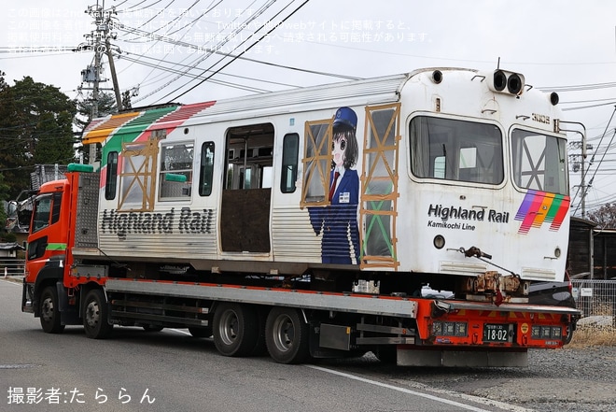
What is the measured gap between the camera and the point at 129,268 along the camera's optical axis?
17.0m

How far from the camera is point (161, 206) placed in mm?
15227

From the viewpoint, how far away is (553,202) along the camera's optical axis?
12.5 meters

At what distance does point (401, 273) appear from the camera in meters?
12.2

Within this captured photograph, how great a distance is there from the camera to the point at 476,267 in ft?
37.9

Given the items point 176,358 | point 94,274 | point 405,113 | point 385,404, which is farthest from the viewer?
point 94,274

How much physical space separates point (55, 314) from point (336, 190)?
822 centimetres

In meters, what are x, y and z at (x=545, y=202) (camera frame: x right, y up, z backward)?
(3.15, 0.05, -12.39)

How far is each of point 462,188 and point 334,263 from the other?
76.5 inches

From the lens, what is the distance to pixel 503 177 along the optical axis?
1195 centimetres

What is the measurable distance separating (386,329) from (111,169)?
7169 millimetres

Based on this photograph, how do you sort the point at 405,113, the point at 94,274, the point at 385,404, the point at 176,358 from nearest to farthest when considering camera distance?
the point at 385,404 → the point at 405,113 → the point at 176,358 → the point at 94,274

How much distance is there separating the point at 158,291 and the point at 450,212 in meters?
6.07

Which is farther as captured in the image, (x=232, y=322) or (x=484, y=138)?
(x=232, y=322)

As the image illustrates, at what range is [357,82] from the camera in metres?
12.2

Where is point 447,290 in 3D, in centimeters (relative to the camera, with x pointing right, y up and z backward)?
(182, -110, -1216)

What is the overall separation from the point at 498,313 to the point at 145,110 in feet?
25.5

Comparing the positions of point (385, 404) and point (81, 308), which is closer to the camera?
point (385, 404)

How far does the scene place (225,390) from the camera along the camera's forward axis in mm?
10438

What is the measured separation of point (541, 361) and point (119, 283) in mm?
7333

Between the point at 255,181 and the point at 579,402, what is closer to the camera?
the point at 579,402

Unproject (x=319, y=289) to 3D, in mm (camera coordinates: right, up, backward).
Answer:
(164, -1165, -13086)

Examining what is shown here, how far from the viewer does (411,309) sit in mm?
11062
